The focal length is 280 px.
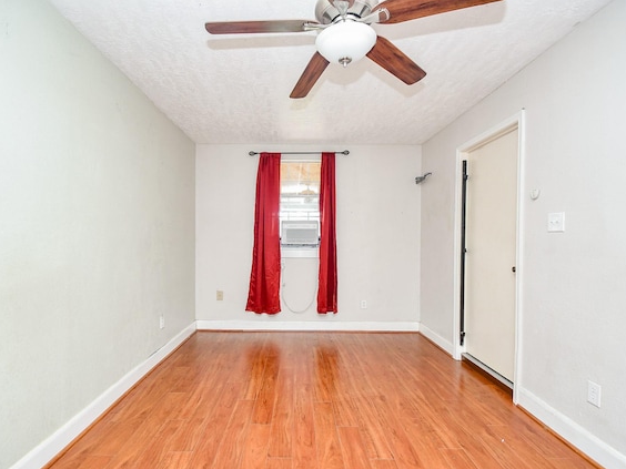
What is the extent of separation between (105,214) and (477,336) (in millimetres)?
3210

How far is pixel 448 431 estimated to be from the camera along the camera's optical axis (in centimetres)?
177

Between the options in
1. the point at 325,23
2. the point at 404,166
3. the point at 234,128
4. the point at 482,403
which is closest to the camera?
the point at 325,23

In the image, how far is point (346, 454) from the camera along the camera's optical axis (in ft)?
5.11

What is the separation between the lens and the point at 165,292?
279 centimetres

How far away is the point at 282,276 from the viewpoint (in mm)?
3661

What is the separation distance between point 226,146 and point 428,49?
2.58 metres

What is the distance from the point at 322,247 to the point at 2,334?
2.81 metres

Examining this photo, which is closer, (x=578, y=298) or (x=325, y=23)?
(x=325, y=23)

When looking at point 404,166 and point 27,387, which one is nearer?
point 27,387

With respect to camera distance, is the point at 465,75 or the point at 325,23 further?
the point at 465,75

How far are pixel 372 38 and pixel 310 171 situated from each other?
2.64m

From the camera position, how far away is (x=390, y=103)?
2.56m

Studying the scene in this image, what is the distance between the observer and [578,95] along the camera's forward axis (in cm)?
165

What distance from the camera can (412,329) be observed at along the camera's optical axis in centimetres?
368

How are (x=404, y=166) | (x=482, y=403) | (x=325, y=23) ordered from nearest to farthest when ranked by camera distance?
1. (x=325, y=23)
2. (x=482, y=403)
3. (x=404, y=166)

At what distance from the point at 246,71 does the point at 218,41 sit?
0.34 m

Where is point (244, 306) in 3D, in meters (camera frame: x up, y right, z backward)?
(-0.93, -0.89, -3.65)

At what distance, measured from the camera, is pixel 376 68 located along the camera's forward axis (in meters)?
2.04

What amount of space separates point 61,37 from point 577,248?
10.2 feet

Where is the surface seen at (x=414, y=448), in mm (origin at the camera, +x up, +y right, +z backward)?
(-1206, 568, -1616)

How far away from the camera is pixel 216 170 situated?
143 inches

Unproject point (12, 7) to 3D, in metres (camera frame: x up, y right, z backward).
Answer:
(1.03, -1.36, -1.25)
